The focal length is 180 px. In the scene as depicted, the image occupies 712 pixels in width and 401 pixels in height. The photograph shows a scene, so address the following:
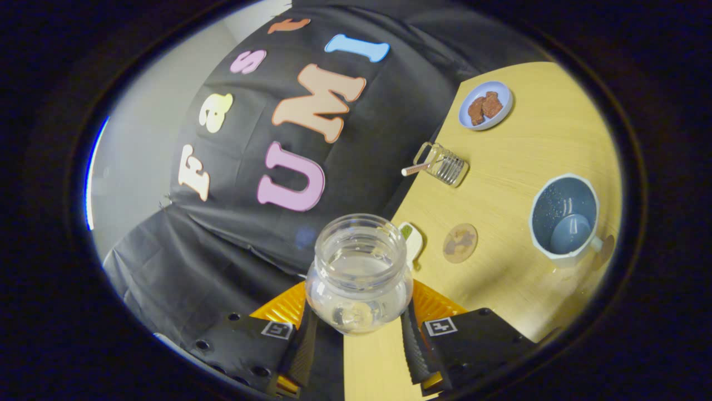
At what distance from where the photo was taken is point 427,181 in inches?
21.05

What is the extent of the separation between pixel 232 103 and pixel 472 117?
1034 millimetres

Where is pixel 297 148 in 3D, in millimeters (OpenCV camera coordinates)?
(-265, -286, 707)

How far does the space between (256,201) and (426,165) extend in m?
0.76

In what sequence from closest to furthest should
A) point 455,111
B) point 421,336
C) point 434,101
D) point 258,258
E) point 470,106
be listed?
point 421,336, point 470,106, point 455,111, point 434,101, point 258,258

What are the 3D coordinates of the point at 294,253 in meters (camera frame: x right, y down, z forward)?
(-0.333, 0.266, 0.859)

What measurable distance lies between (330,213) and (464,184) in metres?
0.57

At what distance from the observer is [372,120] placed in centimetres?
68.2

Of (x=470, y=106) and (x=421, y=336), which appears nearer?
(x=421, y=336)

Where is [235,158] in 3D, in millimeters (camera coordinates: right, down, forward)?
(-600, -269, 700)

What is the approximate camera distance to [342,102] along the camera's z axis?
65.3cm

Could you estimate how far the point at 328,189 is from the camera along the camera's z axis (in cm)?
76.5

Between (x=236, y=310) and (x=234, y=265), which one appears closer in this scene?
(x=236, y=310)

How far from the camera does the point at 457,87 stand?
60.3 cm

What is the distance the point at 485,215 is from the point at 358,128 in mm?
618

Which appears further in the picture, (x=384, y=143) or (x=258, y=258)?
(x=258, y=258)

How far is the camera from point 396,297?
0.304ft

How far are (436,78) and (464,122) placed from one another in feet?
1.57

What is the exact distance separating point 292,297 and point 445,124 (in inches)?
28.45

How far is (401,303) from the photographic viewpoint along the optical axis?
0.09 metres

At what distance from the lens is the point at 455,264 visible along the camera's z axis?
11.38 inches

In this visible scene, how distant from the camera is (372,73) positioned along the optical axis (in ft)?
2.01

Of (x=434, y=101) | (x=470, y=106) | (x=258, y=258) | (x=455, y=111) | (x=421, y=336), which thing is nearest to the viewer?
(x=421, y=336)
